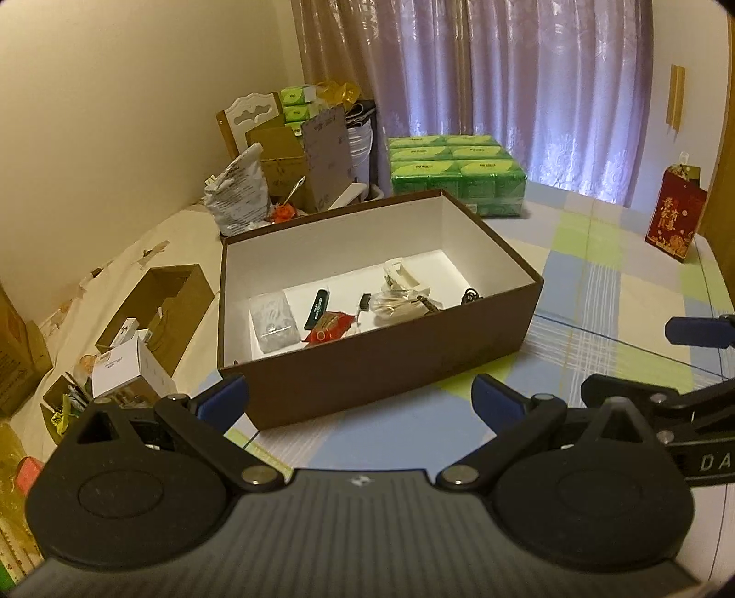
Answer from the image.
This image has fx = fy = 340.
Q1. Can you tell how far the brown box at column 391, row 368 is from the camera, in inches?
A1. 13.5 in

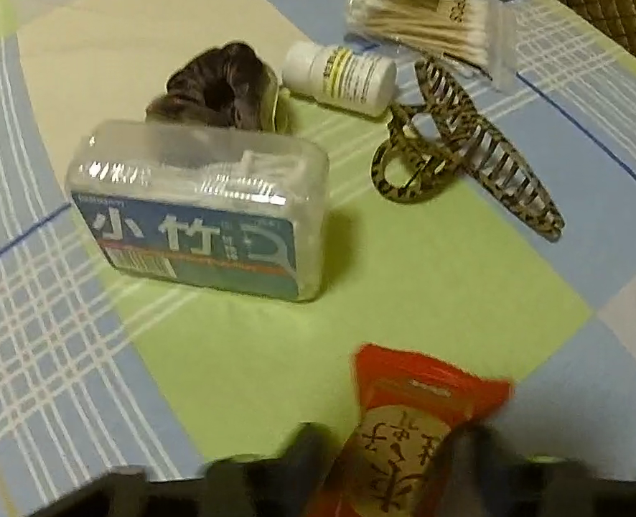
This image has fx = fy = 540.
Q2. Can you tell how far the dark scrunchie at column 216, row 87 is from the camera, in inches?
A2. 8.3 in

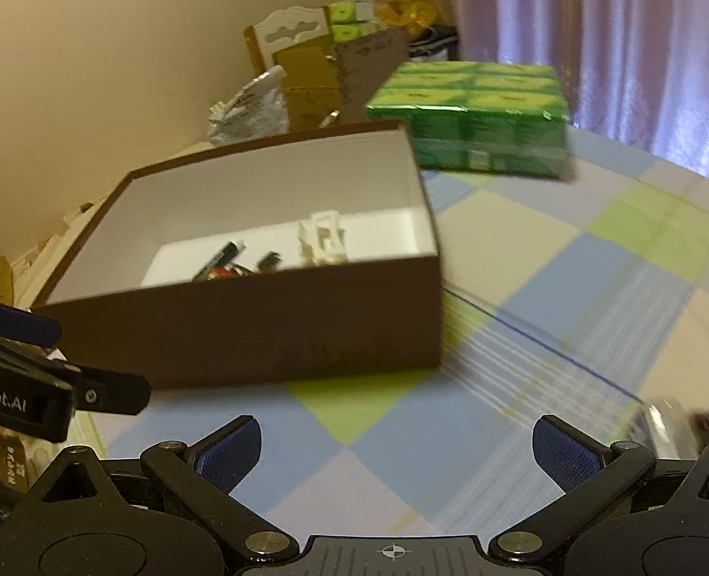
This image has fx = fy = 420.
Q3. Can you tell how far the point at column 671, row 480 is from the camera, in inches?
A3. 2.6 in

